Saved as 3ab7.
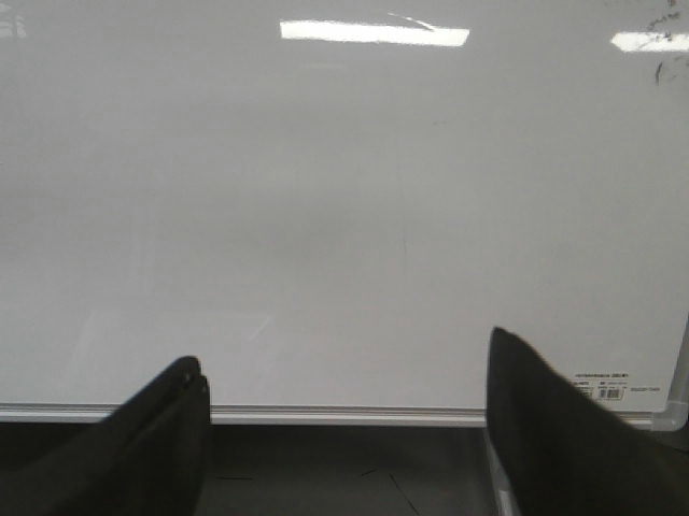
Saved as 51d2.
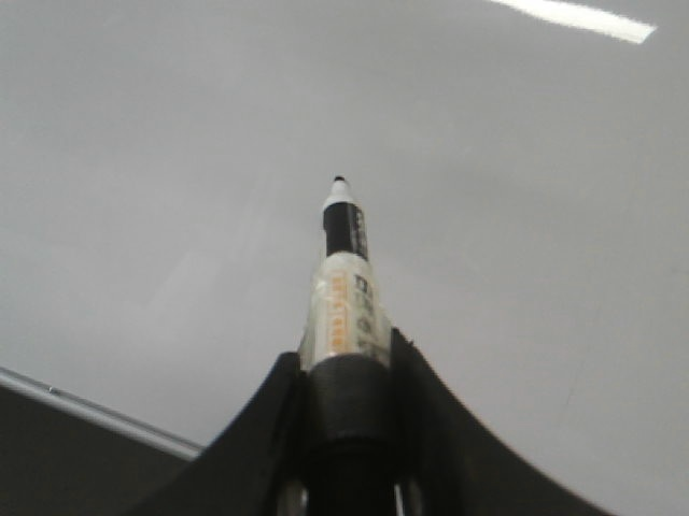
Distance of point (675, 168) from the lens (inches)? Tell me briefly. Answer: It's about 10.3 in away.
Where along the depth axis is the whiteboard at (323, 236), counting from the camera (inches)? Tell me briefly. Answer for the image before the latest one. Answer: It's about 16.2 in away.
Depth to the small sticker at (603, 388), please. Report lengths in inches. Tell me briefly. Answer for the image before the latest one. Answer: Depth: 18.2 in.
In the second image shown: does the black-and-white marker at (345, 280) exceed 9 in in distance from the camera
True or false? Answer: False.
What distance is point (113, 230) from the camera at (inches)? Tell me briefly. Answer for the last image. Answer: 14.1 in or so.
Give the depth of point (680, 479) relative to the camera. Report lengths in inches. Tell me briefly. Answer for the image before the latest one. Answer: 2.6 in or so.
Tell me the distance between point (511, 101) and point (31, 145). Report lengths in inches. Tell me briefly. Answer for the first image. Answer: Around 13.5 in, point to point.
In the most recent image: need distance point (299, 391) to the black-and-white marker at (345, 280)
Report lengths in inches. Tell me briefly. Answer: Best guess: 1.3 in.
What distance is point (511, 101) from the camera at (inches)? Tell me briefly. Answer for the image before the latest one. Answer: Depth: 14.9 in.
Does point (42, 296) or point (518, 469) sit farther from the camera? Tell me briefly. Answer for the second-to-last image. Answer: Farther: point (42, 296)
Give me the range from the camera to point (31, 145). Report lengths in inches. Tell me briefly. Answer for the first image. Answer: Maybe 15.1 in.
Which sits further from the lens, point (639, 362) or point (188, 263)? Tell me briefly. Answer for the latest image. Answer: Point (188, 263) is deeper.
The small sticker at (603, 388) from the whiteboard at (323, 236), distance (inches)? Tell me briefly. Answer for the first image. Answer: Straight line: 11.0 in.
